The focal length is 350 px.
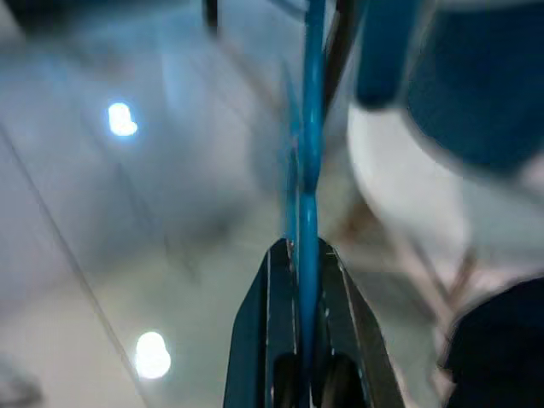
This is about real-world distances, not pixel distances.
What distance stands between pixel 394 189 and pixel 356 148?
7.4 centimetres

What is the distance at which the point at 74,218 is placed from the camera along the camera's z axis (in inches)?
31.54

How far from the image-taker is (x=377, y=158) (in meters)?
0.471

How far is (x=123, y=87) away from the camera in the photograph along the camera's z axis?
934 millimetres

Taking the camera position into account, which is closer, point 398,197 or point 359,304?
point 359,304

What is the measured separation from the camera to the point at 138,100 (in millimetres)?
926

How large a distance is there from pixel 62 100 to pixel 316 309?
3.342 feet

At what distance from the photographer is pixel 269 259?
0.089m

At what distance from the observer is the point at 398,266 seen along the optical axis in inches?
33.05

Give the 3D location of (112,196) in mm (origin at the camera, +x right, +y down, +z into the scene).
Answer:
(-382, -18, 824)

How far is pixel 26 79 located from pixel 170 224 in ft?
1.832

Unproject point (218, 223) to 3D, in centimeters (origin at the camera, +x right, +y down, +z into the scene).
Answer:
(-12.8, 4.5, 82.0)

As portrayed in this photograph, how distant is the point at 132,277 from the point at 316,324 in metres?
0.773

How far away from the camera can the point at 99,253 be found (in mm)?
785

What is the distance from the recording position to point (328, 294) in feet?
0.257

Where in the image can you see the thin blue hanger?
(307, 169)

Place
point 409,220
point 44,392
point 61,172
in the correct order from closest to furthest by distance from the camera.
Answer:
point 409,220 < point 44,392 < point 61,172

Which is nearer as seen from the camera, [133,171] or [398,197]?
[398,197]
